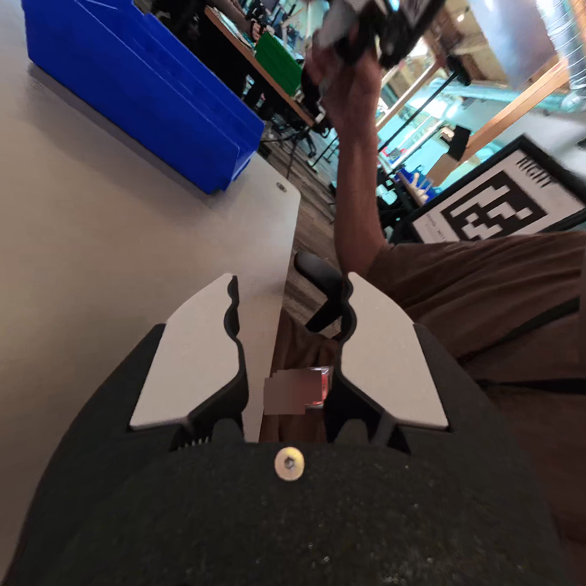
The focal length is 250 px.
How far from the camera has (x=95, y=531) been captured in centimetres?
4.1

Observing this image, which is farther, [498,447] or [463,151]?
[463,151]

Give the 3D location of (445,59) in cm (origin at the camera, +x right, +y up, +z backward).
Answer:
(300.8, 460.4, -485.2)

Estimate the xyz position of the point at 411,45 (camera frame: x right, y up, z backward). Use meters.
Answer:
(0.147, 0.307, -0.305)

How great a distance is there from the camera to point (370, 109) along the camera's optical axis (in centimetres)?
33.6

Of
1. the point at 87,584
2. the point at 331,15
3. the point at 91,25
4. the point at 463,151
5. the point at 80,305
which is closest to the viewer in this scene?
the point at 87,584

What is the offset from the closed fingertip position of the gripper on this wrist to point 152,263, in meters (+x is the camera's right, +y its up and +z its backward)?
(-0.157, 0.024, -0.134)

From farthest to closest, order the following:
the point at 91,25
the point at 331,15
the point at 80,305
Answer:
the point at 91,25
the point at 331,15
the point at 80,305

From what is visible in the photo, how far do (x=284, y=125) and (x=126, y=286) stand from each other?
366.8 cm

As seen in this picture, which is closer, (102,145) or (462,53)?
(102,145)

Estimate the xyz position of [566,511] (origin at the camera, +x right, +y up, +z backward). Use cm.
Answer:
(22.6, -18.1, -20.3)

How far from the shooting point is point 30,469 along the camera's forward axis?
0.15 metres

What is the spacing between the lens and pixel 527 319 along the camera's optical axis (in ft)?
0.96

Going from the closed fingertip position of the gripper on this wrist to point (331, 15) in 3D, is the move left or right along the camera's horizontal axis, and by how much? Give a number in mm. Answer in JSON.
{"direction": "right", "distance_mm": 40}

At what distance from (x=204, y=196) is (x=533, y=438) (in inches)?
20.29

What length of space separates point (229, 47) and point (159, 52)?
1666mm

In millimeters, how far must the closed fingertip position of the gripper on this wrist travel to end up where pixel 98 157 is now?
336

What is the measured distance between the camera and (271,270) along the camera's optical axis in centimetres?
42.2

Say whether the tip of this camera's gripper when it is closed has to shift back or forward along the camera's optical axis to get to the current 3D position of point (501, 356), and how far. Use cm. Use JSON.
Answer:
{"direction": "forward", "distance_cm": 14.7}

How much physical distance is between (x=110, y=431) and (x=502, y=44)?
496.5 cm

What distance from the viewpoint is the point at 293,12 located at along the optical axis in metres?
2.79

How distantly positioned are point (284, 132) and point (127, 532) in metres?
3.96

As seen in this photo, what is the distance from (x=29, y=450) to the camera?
0.15 metres

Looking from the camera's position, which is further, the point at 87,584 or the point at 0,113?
the point at 0,113

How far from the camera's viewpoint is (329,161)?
15.825 feet

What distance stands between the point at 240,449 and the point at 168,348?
0.145 ft

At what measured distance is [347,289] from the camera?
11.7 centimetres
